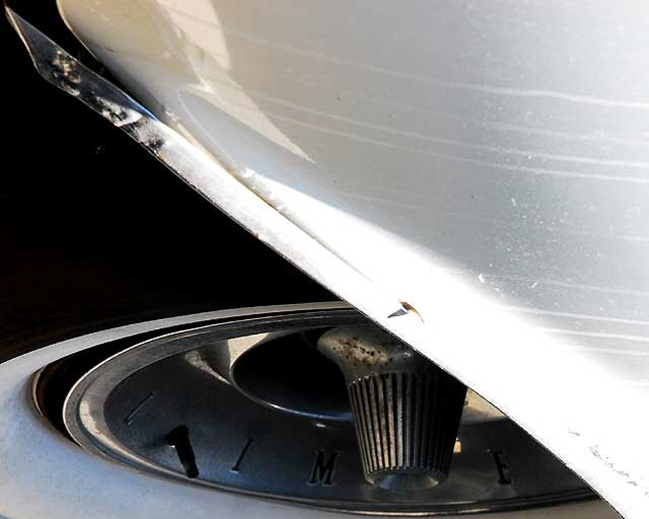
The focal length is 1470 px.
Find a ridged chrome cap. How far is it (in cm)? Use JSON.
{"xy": [397, 406], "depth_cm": 82.4}
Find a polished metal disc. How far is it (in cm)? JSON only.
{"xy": [286, 423], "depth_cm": 94.0}
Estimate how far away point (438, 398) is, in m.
0.831
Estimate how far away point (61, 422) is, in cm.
84.7
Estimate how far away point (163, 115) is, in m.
0.564
